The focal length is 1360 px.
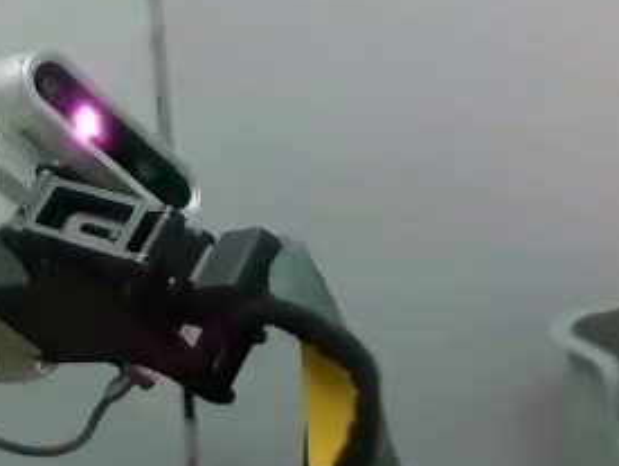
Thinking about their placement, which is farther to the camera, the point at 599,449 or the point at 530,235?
the point at 530,235

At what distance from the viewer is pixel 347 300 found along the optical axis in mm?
776

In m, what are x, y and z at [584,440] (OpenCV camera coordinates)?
(0.121, 0.092, 0.613)

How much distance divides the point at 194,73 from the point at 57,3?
0.080 m

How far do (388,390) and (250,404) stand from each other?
80mm

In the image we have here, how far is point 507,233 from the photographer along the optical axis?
78.6 centimetres

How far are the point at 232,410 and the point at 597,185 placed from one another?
241mm

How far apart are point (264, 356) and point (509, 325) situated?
0.143 metres

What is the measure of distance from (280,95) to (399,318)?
14.5cm

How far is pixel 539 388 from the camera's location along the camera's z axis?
81.2 centimetres

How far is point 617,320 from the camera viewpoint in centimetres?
65.9

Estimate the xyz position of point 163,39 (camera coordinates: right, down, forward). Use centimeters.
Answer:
(-7.7, -10.2, 72.5)

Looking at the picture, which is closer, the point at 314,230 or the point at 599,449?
the point at 599,449

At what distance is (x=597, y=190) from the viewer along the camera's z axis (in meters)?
0.792

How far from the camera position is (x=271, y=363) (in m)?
0.776

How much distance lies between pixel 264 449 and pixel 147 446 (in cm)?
6.9

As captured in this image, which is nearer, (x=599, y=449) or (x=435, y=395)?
(x=599, y=449)

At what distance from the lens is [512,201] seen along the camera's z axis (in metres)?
0.782

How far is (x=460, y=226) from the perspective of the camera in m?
0.779

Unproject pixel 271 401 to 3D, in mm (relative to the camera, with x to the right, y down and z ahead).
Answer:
(-22, 97, 782)

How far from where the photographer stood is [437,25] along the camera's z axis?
0.754 m
